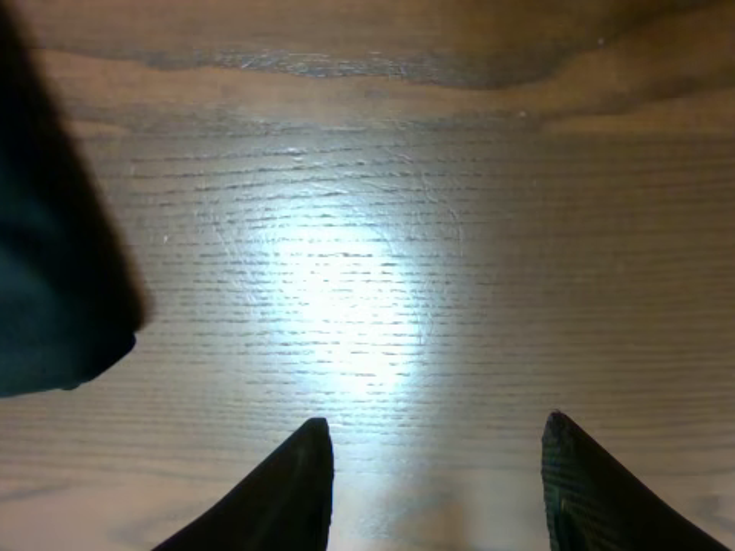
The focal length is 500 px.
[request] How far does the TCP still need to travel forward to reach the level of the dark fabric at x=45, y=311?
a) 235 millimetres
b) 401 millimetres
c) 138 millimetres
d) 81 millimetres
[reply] d
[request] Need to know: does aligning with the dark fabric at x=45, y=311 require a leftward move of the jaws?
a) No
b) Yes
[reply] b
